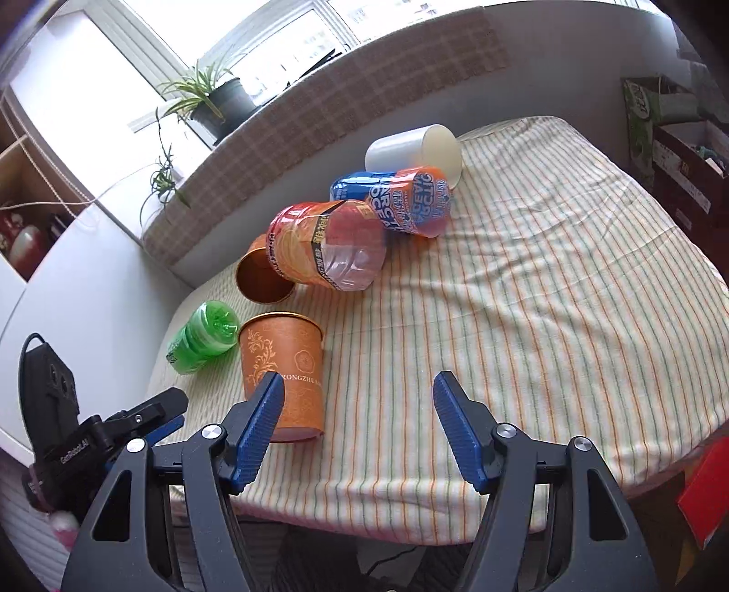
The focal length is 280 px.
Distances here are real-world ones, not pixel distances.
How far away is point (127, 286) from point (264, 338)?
637 millimetres

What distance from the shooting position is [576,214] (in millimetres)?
169

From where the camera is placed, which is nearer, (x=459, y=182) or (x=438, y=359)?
(x=438, y=359)

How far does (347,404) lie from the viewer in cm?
19.8

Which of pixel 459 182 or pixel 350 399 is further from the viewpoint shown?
pixel 459 182

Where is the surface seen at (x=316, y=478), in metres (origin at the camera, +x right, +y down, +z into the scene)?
(-0.030, 0.126, 0.171)

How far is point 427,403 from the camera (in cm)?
16.6

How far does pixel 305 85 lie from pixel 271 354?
0.431m

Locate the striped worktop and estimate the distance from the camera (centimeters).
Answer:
(523, 318), 15.6 centimeters

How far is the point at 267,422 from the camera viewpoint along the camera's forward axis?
0.091 metres

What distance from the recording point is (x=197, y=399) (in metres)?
0.314

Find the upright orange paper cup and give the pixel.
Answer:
(285, 372)

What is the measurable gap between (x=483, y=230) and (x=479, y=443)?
0.649ft

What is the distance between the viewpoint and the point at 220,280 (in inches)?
19.95

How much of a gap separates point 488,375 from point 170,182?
625mm

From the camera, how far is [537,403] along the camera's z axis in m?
0.126

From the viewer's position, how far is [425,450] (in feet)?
0.486

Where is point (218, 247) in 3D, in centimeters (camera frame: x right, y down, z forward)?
(-34.0, -13.4, 61.1)

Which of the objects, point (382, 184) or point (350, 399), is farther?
point (382, 184)
